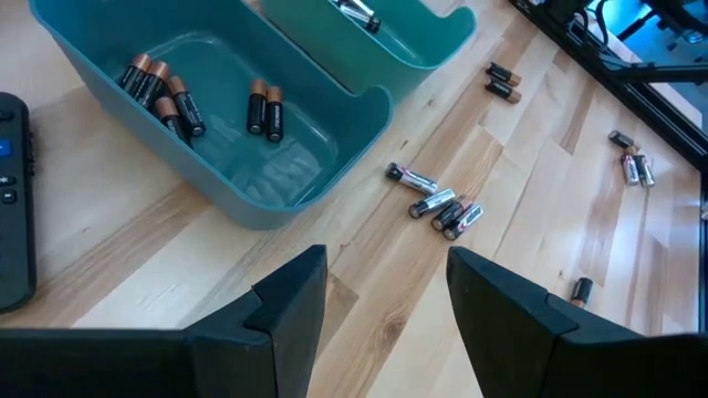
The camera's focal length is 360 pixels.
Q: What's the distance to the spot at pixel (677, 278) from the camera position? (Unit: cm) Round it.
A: Approximately 45 centimeters
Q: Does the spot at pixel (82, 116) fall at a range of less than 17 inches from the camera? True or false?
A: True
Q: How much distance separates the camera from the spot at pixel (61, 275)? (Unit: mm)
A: Approximately 213 millimeters
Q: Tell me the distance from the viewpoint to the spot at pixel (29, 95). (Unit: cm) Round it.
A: Approximately 25 centimeters
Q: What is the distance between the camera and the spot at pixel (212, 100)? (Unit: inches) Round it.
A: Approximately 12 inches
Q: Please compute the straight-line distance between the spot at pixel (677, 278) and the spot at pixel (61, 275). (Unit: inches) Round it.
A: Approximately 25 inches
